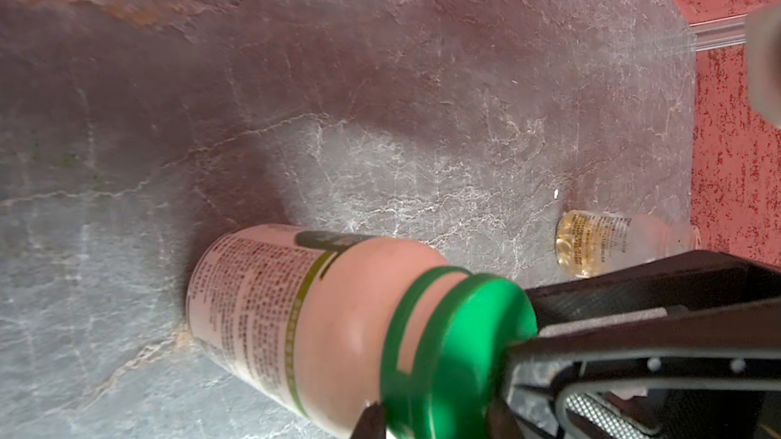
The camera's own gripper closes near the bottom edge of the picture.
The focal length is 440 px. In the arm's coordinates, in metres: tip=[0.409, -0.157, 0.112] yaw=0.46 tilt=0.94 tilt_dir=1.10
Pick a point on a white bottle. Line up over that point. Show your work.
White bottle: pixel (343, 321)
Spot straight below the gripper: (432, 430)
Error right in the image ≈ -0.005 m
Error up in the image ≈ 0.018 m
Image right, in the arm's axes = (cos(yaw), sin(yaw)) = (cos(0.46), sin(0.46)) = (0.896, 0.444)
Image up, in the arm's axes = (-sin(yaw), cos(yaw)) = (-0.444, 0.896)
Move = error right × image right + error up × image up = -0.005 × (0.896, 0.444) + 0.018 × (-0.444, 0.896) = (-0.012, 0.014) m
Target = tip + move = (0.409, -0.157) + (-0.012, 0.014) = (0.397, -0.143) m
Distance to move = √((-0.012)² + 0.014²) = 0.018 m
Already lined up (within 0.02 m)? 0.018 < 0.02, so yes
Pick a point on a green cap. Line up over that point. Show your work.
Green cap: pixel (438, 399)
Spot straight below the gripper: (432, 430)
Error right in the image ≈ -0.004 m
Error up in the image ≈ 0.008 m
Image right, in the arm's axes = (cos(yaw), sin(yaw)) = (cos(0.46), sin(0.46)) = (0.896, 0.444)
Image up, in the arm's axes = (-sin(yaw), cos(yaw)) = (-0.444, 0.896)
Move = error right × image right + error up × image up = -0.004 × (0.896, 0.444) + 0.008 × (-0.444, 0.896) = (-0.007, 0.005) m
Target = tip + move = (0.409, -0.157) + (-0.007, 0.005) = (0.402, -0.152) m
Distance to move = √((-0.007)² + 0.005²) = 0.009 m
Already lined up (within 0.02 m)? 0.009 < 0.02, so yes
